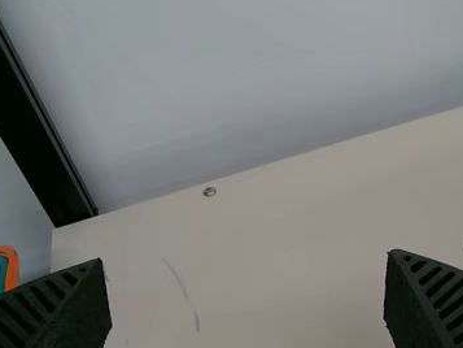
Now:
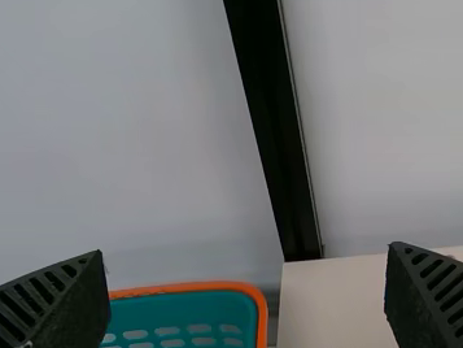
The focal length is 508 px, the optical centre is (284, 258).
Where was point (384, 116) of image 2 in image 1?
[110, 53]
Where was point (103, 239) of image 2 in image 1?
out of view
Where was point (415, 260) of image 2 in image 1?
on the gripper
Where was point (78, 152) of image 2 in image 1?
out of view
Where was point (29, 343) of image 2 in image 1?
on the gripper
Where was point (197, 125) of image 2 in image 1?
out of view
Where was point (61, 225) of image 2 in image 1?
out of view
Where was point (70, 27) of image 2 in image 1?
out of view
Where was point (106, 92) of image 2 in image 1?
out of view
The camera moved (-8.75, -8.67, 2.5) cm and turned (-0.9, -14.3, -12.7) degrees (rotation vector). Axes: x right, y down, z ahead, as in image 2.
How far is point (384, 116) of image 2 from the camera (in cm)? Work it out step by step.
In image 1: (110, 53)
Lens distortion: small
Without the rotation = (110, 53) rotated by (0.9, 14.3, 12.7) degrees = (289, 34)
Shift in x = 289 - 384 = -95 px
Pixels from centre = 289 - 284 = 5 px
Depth = (focal length × move right - pixels from centre × move ahead) / shift = (508 × (-8.75) - 5 × 2.5) / (-95) = (-4445 - 12.5) / (-95) = -4457.5 / (-95) = 46.9 cm
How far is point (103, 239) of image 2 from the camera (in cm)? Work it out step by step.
In image 1: out of view, so can't triangulate
Depth ≈ 58.7 cm
